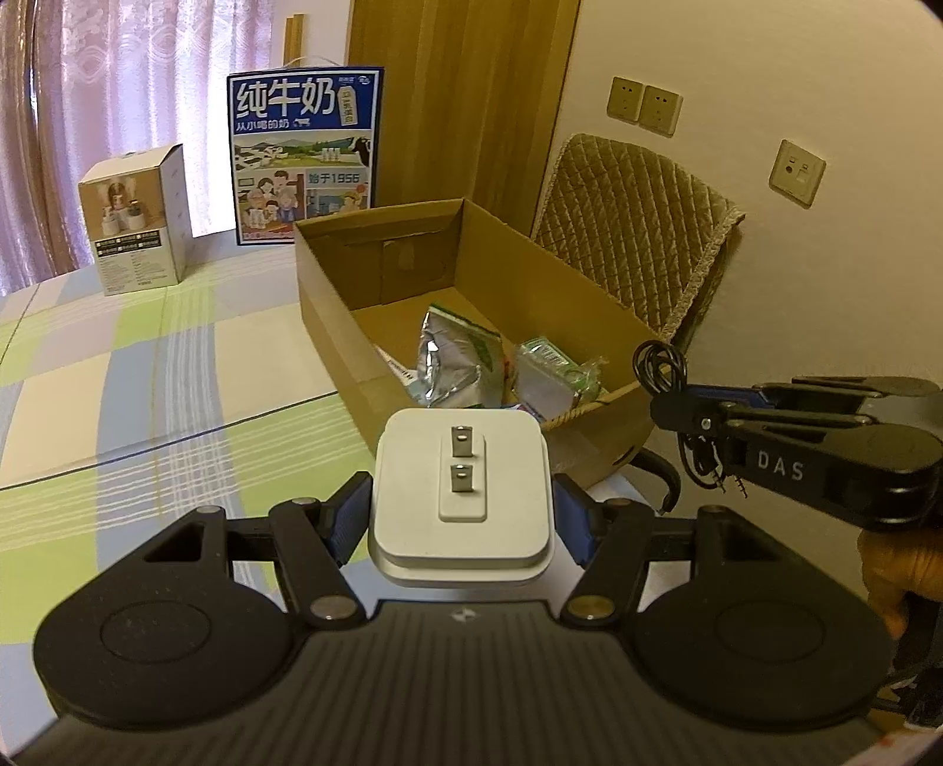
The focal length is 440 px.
1. From the white plug adapter at x=463, y=495, is the cardboard box at x=135, y=208 down or up in the frame?
[A] up
[B] down
A
2. With respect to the camera, is the white plug adapter at x=463, y=495 moved farther or closer when it's brought to the cardboard box at x=135, y=208?
[A] farther
[B] closer
A
3. Is the width of the white plug adapter at x=463, y=495 greater than 99 mm?
[A] No
[B] Yes
A
4. When the cardboard box at x=135, y=208 is moved to the white plug adapter at x=463, y=495, does it go right or left in the photo?
[A] right
[B] left
A
